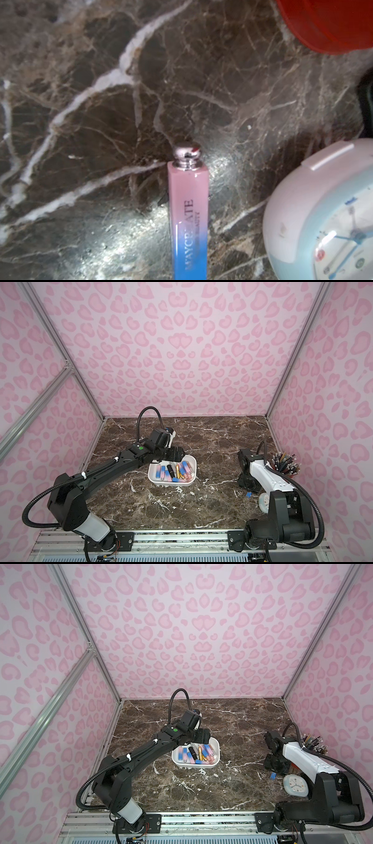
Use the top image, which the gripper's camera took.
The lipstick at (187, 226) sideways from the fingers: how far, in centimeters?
Left: 0.6 cm
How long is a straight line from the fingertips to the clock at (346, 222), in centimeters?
9.6 cm
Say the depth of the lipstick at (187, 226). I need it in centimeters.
11.1 cm
